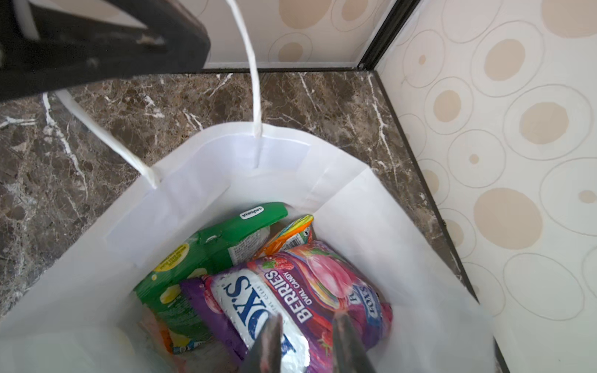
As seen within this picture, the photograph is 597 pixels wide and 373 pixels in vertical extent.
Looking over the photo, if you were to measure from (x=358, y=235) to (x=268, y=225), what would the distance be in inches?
3.43

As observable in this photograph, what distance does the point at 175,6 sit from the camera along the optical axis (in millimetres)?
95

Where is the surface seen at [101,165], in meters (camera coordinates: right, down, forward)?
(-0.277, -0.027, 0.357)

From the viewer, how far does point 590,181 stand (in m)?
0.323

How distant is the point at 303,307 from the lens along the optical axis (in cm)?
19.2

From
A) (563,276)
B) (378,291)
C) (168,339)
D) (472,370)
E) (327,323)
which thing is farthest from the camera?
(563,276)

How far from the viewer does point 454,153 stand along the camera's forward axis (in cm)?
48.8

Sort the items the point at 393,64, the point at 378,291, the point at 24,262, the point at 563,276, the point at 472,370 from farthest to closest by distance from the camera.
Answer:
the point at 393,64
the point at 563,276
the point at 24,262
the point at 378,291
the point at 472,370

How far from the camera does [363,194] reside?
0.178 meters

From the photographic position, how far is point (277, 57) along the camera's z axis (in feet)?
1.834

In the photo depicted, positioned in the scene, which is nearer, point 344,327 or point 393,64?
point 344,327

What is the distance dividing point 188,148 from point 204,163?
17 mm

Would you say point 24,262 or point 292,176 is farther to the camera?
point 24,262

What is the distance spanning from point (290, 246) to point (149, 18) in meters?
0.222

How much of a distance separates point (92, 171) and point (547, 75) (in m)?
0.658

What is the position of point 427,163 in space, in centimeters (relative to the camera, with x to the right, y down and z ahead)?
(29.2, -4.9, 54.7)

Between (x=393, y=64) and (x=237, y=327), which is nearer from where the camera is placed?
(x=237, y=327)

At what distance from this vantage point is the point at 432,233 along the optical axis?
19.12 inches

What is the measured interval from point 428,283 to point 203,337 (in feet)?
0.744

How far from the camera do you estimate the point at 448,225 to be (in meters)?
0.525

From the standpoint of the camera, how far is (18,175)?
0.327 metres

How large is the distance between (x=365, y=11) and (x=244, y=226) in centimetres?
51.5

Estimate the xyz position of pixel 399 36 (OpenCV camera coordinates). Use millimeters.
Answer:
(233, -320, 556)
